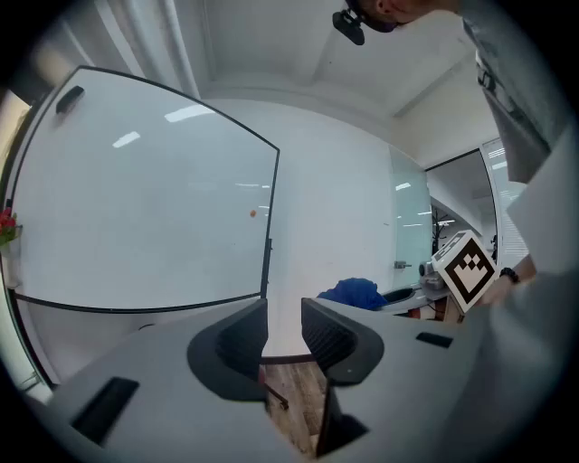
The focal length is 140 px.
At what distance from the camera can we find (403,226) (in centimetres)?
126.8

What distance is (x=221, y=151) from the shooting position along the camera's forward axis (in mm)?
544

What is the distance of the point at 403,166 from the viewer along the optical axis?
136.7cm

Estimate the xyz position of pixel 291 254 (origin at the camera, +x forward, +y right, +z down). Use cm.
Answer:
(100.4, 3.0, 17.0)

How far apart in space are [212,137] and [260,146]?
0.935 feet

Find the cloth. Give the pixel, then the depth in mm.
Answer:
[355, 292], 185 mm

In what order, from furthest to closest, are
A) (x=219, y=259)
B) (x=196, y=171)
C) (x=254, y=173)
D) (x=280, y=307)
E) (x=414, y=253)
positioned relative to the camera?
(x=414, y=253), (x=280, y=307), (x=254, y=173), (x=219, y=259), (x=196, y=171)

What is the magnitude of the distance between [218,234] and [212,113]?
0.584 metres

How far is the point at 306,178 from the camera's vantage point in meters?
1.072

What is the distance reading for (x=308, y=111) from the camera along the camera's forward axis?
3.792ft

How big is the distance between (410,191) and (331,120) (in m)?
1.279

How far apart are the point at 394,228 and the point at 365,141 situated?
1.027 metres

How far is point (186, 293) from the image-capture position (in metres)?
0.456

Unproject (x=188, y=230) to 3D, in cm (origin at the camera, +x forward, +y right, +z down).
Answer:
(46.9, -38.8, -0.6)

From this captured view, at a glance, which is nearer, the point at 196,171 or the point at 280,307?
the point at 196,171

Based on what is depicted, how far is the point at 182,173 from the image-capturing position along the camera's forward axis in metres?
0.432

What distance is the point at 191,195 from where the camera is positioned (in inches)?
18.45

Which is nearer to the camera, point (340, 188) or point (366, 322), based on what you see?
point (366, 322)
